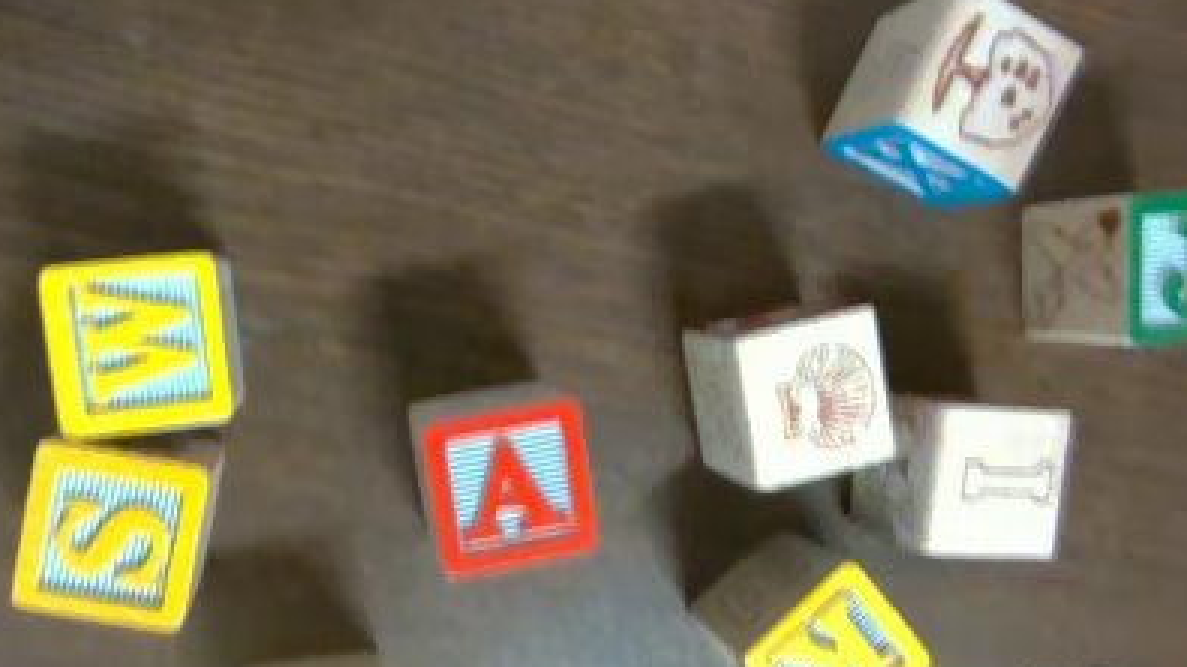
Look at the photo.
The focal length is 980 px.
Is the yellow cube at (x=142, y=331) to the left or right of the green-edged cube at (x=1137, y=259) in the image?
left

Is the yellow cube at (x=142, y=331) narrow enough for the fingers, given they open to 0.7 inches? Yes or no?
no

